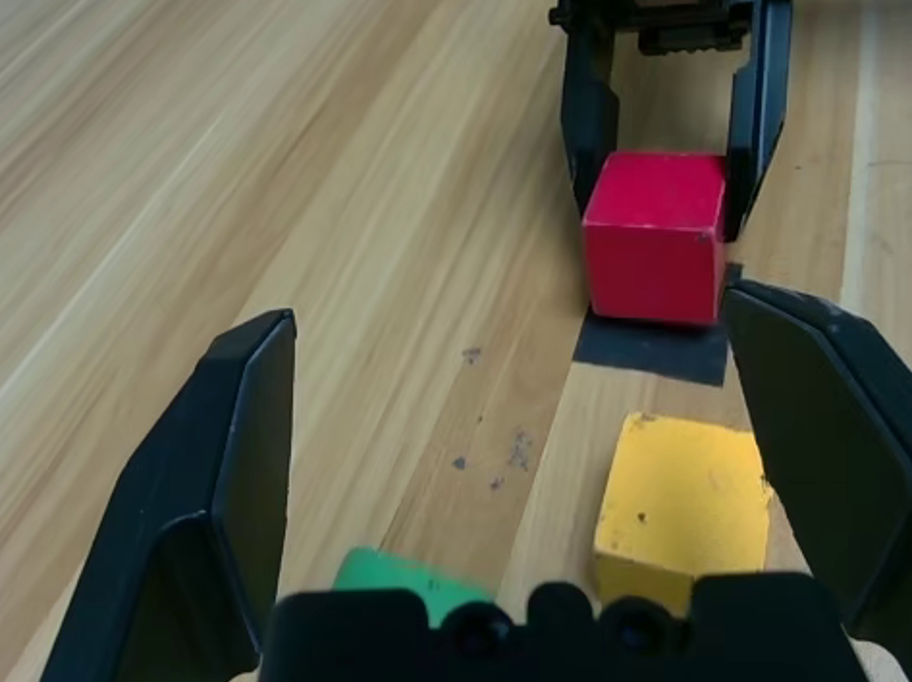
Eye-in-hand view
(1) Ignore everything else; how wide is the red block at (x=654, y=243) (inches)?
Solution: 1.6 inches
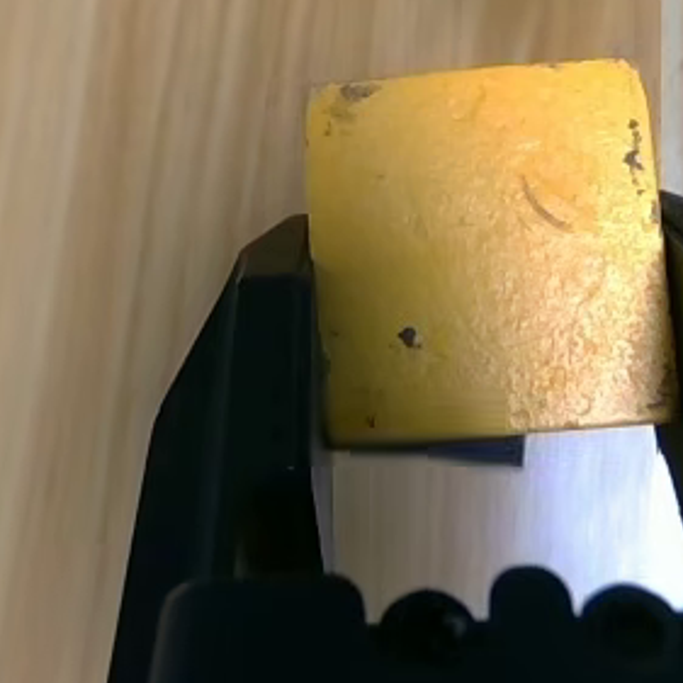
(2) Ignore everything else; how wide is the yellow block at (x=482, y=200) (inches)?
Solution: 1.5 inches
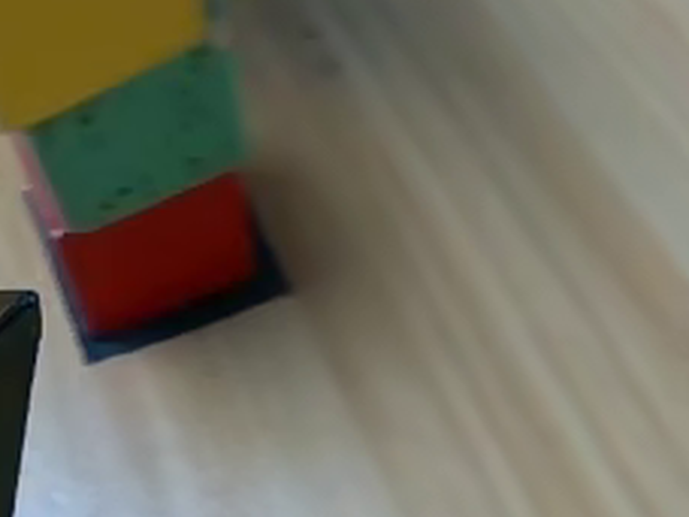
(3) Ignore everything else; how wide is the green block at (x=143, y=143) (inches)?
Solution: 1.5 inches
